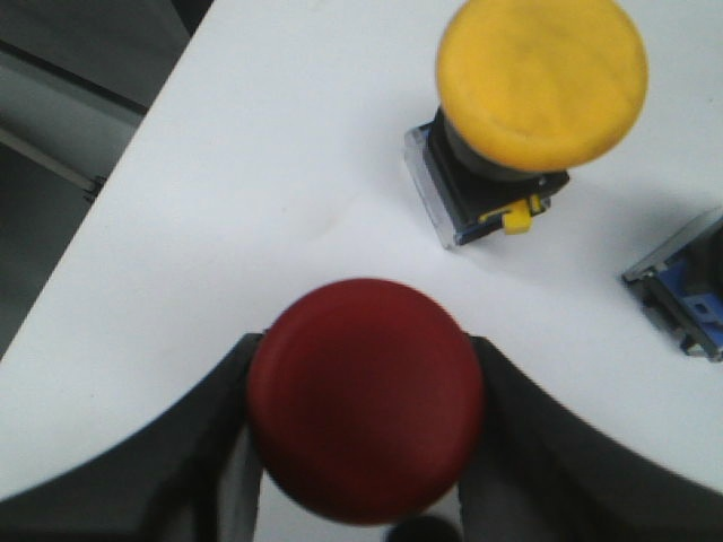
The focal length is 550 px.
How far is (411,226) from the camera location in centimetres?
17.1

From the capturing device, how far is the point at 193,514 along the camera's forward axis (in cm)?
7.0

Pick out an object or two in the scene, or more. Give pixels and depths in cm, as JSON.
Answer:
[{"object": "red button", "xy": [366, 398], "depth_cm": 9.1}]

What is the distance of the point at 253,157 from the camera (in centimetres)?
17.6

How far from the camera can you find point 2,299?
0.915 m

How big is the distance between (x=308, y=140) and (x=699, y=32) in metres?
0.134

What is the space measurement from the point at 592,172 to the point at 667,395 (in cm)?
6.9

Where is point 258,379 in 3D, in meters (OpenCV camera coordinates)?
(-0.018, 0.023, 0.094)

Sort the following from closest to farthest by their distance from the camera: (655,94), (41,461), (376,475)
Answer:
(376,475)
(41,461)
(655,94)

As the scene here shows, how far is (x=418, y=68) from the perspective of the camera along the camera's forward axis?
0.183 m

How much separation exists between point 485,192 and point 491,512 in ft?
0.236

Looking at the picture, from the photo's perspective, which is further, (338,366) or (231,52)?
(231,52)

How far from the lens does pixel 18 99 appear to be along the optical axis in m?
0.986

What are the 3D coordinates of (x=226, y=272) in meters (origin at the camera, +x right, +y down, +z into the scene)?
(-0.041, 0.008, 0.168)

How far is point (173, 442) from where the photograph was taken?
77 millimetres

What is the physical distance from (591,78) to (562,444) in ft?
0.205

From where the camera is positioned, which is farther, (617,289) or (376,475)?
(617,289)

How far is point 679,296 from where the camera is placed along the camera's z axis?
14.7 cm
